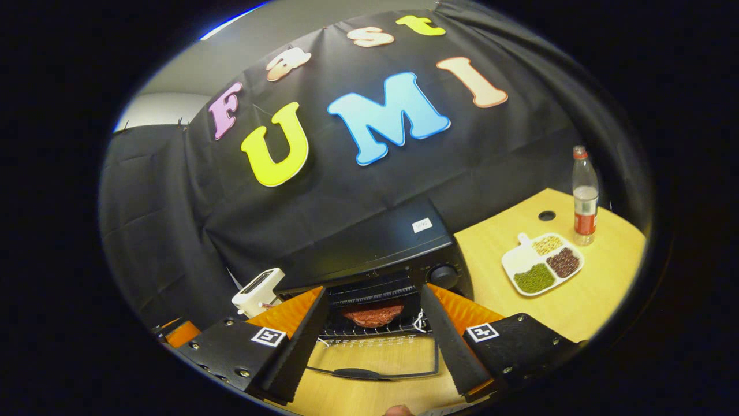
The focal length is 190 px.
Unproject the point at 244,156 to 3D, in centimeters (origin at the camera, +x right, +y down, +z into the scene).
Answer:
(-53.1, -25.9, 61.5)

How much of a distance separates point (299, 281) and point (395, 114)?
54.5 centimetres

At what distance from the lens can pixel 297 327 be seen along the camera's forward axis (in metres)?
0.080

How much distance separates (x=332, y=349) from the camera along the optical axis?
10.80 inches

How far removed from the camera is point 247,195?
656mm

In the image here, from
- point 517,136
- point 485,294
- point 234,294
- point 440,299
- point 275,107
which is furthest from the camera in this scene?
point 234,294

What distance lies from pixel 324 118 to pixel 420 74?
14.48 inches

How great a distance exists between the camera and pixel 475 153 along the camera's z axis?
0.472 m

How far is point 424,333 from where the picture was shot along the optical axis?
237mm

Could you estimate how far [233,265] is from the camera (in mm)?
743

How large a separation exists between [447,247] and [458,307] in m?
0.119

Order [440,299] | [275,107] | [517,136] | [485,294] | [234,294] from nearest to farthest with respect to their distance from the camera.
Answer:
[440,299] < [485,294] < [517,136] < [275,107] < [234,294]

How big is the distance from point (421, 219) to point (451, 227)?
0.285 meters

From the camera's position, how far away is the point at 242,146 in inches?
23.75

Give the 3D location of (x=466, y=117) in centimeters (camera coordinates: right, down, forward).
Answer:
(29.3, -32.8, 44.6)

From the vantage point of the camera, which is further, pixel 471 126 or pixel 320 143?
pixel 320 143

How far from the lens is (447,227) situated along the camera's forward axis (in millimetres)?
254

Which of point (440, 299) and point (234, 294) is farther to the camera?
point (234, 294)

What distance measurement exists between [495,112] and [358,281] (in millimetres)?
656

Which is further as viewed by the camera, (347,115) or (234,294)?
(234,294)

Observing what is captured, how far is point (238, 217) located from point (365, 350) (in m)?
0.788

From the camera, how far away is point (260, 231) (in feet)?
2.283

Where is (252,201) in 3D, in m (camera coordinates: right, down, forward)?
(-0.492, -0.047, 0.659)
